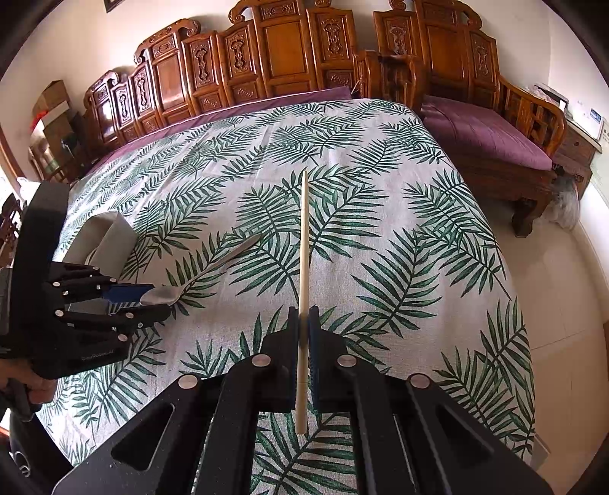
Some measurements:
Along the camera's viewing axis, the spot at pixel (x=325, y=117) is 43.3 cm out.
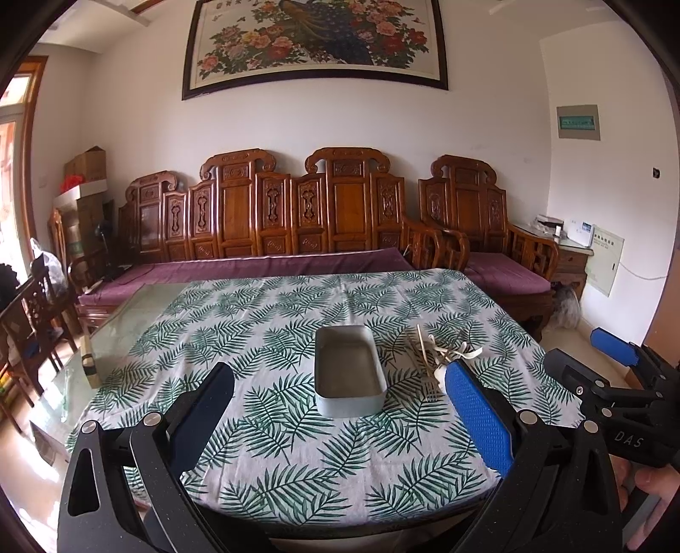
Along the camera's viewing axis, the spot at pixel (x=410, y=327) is 66.3 cm out.
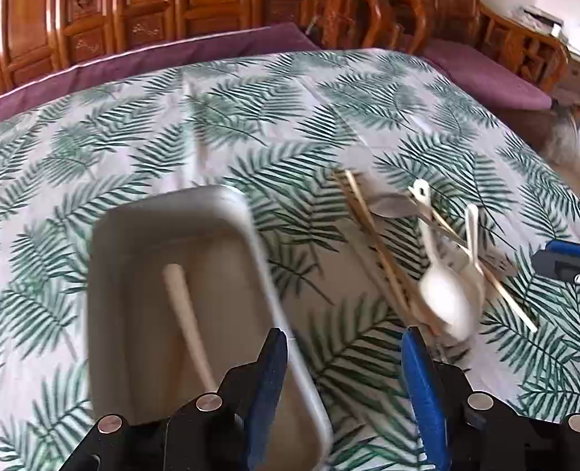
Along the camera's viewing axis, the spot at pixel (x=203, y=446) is 6.4 cm out.
